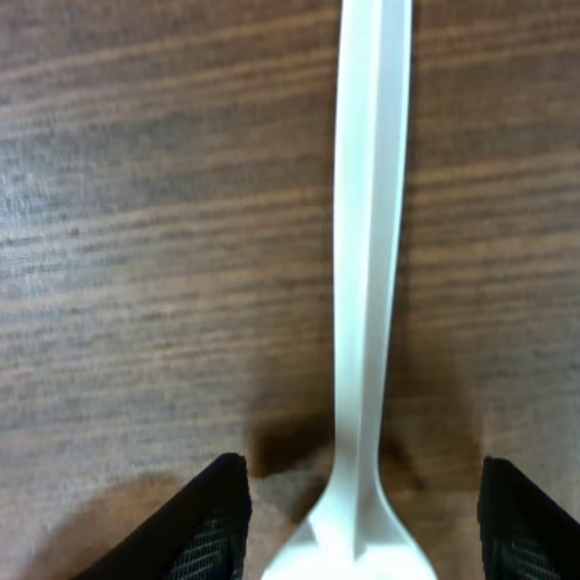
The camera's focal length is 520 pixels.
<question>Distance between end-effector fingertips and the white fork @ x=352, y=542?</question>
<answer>0.014 m.</answer>
